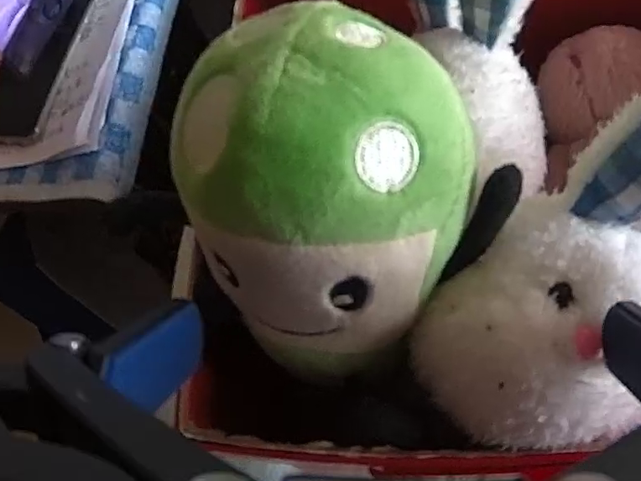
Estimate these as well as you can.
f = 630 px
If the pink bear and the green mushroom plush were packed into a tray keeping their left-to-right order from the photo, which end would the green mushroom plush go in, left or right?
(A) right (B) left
(B)
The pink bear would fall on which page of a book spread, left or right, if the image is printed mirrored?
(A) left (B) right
(A)
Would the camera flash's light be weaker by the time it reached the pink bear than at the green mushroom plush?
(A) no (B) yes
(B)
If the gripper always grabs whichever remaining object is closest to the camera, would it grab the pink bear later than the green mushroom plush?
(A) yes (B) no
(A)
